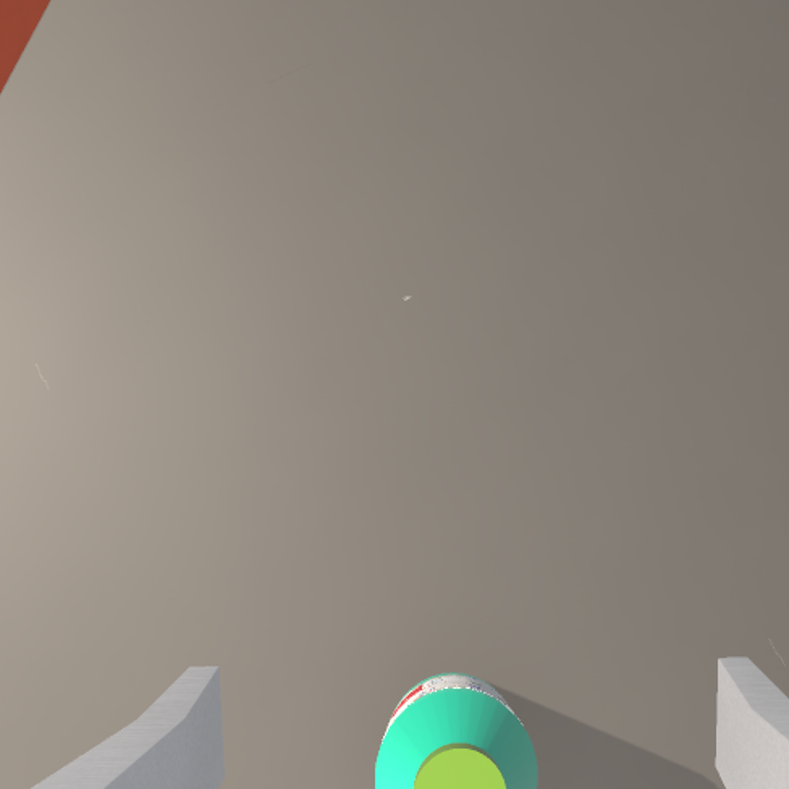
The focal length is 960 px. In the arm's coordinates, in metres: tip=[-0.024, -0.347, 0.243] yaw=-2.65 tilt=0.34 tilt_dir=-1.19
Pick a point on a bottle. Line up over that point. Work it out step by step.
Bottle: pixel (455, 763)
Where the gripper would land: (447, 643)
Offset right in the image ≈ 0.001 m
Offset up in the image ≈ -0.032 m
Image right, in the arm's axes = (cos(yaw), sin(yaw)) = (cos(-2.65), sin(-2.65)) = (-0.882, -0.472)
Image up, in the arm's axes = (-sin(yaw), cos(yaw)) = (0.472, -0.882)
Move = offset right · image right + offset up · image up = 0.001 · (-0.882, -0.472) + (-0.032) · (0.472, -0.882) = (-0.016, 0.028) m
Goal = tip + move = (-0.024, -0.347) + (-0.016, 0.028) = (-0.040, -0.319) m
Distance to move = √((-0.016)² + 0.028²) = 0.032 m
Lined up already (within 0.02 m)? 0.032 ≥ 0.02, so no
